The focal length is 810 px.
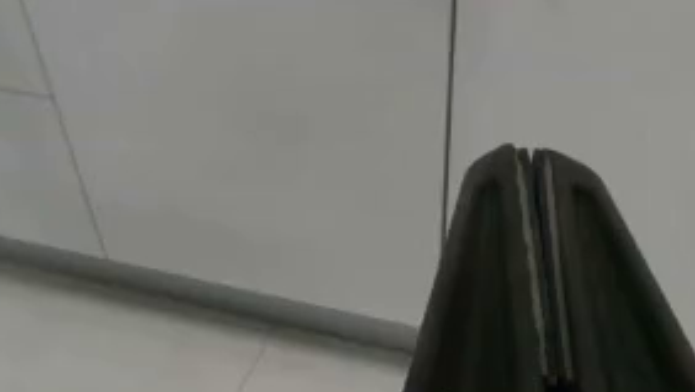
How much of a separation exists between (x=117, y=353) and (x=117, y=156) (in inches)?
10.89

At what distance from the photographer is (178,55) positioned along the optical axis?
0.726m

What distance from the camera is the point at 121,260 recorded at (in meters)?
0.938

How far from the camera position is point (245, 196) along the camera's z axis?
0.806 m

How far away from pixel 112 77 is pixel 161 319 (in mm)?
361

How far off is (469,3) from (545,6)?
0.058 metres

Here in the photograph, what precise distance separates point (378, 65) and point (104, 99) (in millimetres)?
283

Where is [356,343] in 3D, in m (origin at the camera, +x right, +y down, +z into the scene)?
(0.014, 0.178, 0.973)

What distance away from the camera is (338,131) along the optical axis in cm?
71.5

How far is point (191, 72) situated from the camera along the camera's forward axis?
28.85 inches

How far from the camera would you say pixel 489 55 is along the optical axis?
0.614 metres

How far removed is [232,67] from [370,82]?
0.411ft

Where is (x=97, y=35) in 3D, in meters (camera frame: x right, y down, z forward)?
(-0.215, -0.140, 0.744)

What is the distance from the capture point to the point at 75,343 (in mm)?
1009

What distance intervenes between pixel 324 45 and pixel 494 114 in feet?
0.491

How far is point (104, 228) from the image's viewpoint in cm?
91.1

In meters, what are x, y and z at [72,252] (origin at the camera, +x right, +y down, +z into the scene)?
(-0.335, 0.071, 1.060)

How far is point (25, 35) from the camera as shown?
0.775 metres
